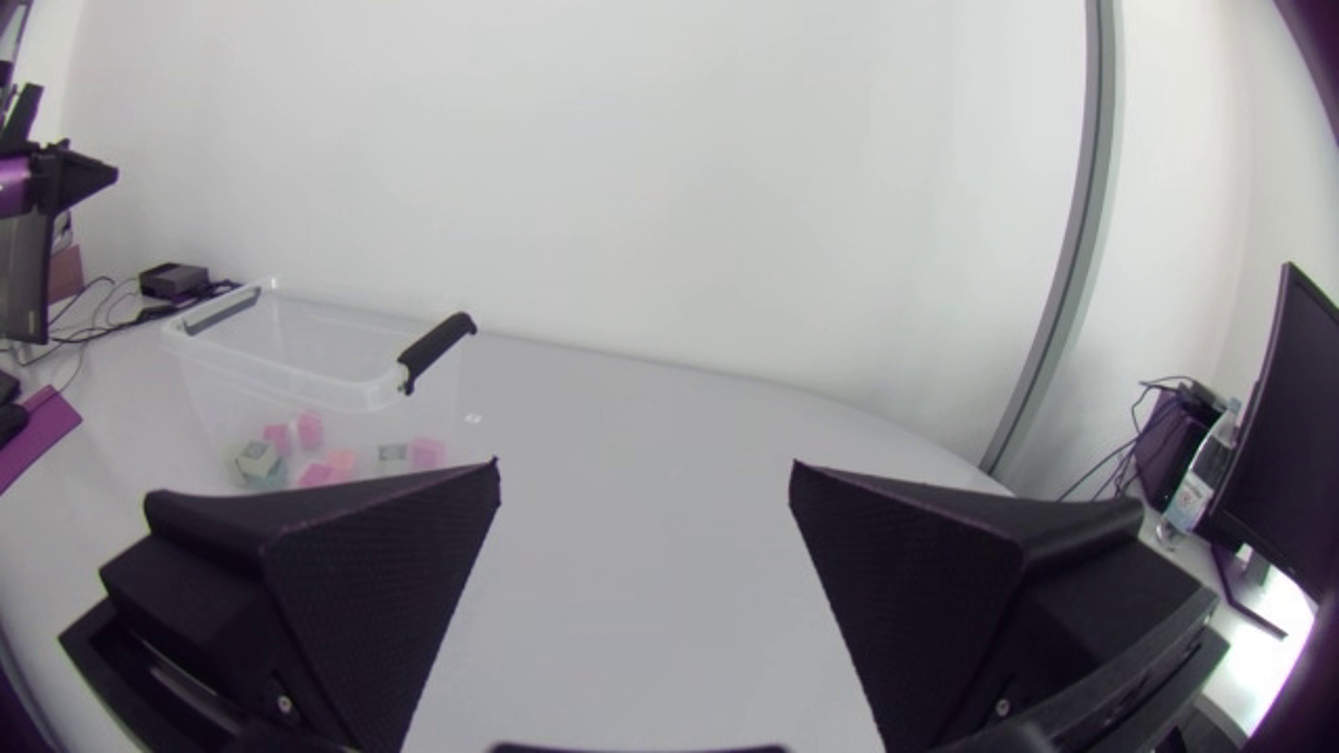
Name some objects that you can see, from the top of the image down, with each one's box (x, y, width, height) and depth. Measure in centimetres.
- clear plastic container: [163, 280, 312, 212], 24.5 cm
- pink cube: [297, 412, 27, 40], 27.3 cm
- pink cube: [324, 450, 32, 33], 29.6 cm

